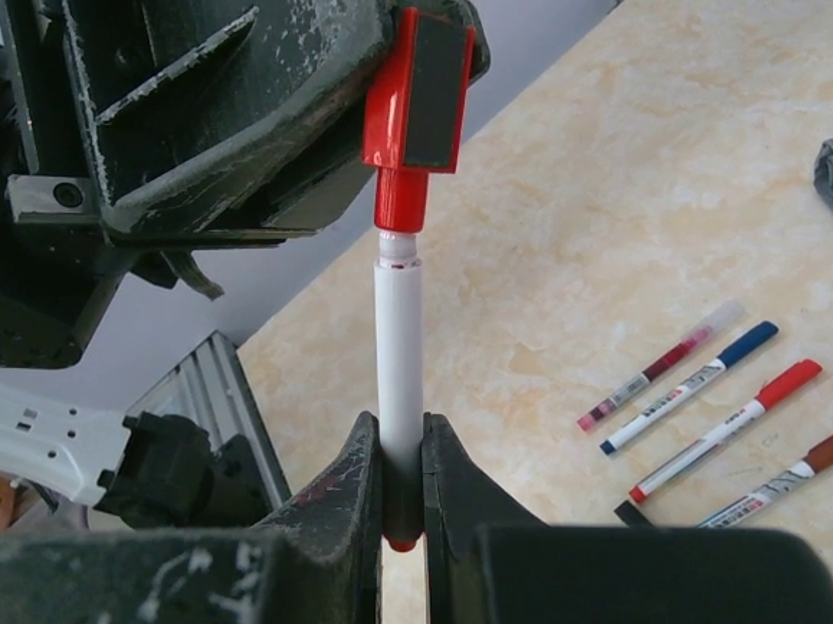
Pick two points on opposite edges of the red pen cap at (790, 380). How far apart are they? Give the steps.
Actual size ≈ 4.1 cm
Opposite edges: (760, 402), (816, 362)
Size in the image = sqrt((816 - 760)^2 + (402 - 362)^2) = 69 px
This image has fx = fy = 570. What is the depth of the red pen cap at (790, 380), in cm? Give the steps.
Distance = focal length * actual size / size in the image = 570 * 4.1 / 69 = 33.9 cm
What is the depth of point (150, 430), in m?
0.438
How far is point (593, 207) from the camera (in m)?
0.531
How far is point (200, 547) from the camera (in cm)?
3.4
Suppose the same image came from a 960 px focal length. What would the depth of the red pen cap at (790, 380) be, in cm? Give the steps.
Distance = focal length * actual size / size in the image = 960 * 4.1 / 69 = 57.0 cm
